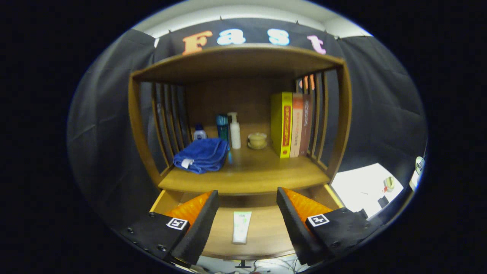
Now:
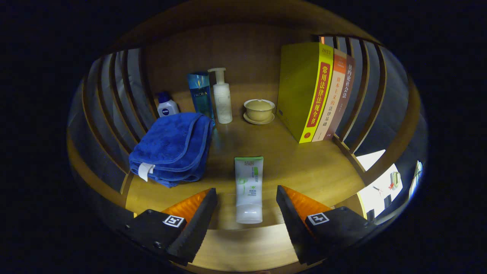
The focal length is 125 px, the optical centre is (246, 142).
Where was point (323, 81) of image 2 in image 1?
[287, 117]
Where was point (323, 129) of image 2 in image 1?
[296, 148]
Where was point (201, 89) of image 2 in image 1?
[223, 125]
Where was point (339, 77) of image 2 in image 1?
[298, 112]
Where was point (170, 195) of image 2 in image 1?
[199, 177]
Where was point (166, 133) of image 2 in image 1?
[202, 146]
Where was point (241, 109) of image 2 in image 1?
[246, 140]
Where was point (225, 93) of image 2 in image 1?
[236, 129]
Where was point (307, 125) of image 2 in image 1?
[283, 145]
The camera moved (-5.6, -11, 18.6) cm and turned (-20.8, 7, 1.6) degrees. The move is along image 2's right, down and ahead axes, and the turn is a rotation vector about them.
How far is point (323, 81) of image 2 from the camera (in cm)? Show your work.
Match in image 1: (287, 117)
Lens distortion: too large to triangulate
Depth: about 17.4 cm
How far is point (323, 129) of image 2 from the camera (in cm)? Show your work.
Match in image 1: (296, 148)
Lens distortion: too large to triangulate
Depth: about 26.2 cm
